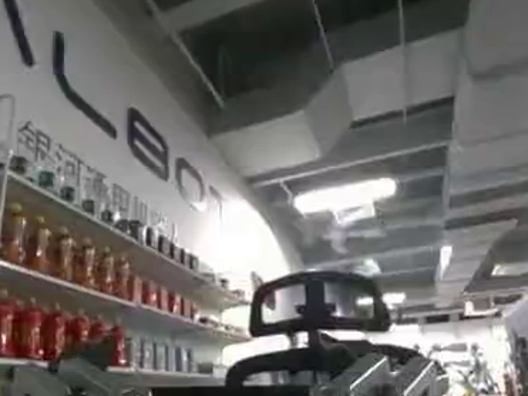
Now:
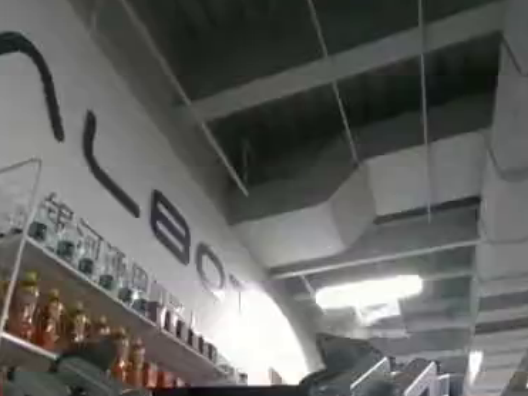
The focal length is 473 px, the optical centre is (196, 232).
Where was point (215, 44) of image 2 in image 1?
out of view
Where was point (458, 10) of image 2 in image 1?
out of view
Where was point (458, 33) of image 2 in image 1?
out of view
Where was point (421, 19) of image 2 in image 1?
out of view
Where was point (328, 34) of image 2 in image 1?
out of view
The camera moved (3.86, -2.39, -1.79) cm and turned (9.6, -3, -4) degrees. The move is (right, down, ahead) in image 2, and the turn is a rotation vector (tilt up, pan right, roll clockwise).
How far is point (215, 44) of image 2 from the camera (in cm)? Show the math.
Match in image 1: out of view, so can't triangulate
Estimated depth ≈ 402.2 cm
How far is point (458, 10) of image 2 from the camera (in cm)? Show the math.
Match in image 1: out of view, so can't triangulate
Estimated depth ≈ 304.7 cm
